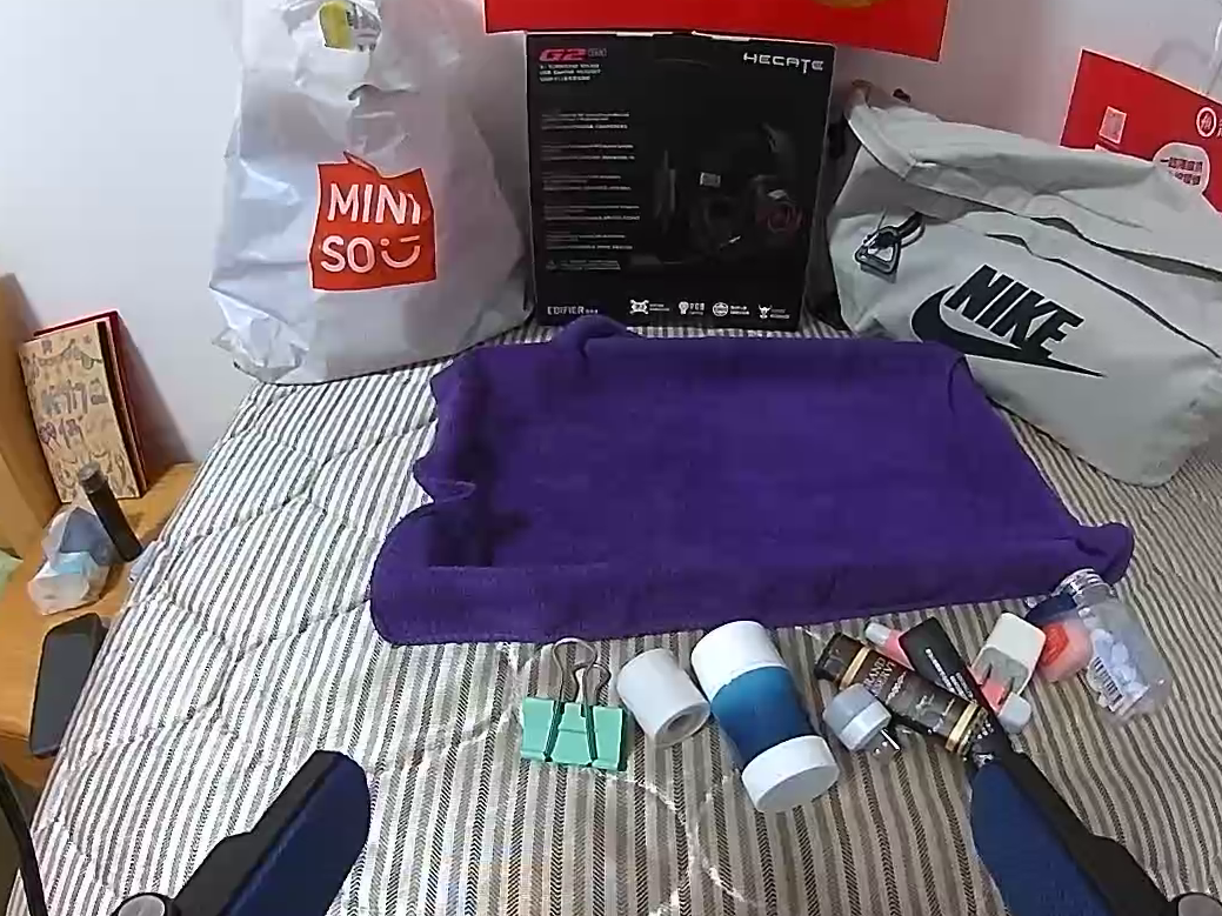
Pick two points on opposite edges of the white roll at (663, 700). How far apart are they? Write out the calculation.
Real span ≈ 4.1 cm
Edge pixels: (633, 657), (689, 737)
Apparent span = √((689 - 633)² + (737 - 657)²) = 98 px
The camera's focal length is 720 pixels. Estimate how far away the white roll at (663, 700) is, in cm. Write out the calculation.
Distance = focal length · real span / apparent span = 720 · 4.1 / 98 = 30.1 cm
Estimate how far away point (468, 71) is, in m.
0.42
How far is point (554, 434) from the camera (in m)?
0.43
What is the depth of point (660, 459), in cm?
41.8
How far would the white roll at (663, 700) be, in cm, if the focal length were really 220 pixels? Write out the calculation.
Distance = focal length · real span / apparent span = 220 · 4.1 / 98 = 9.2 cm
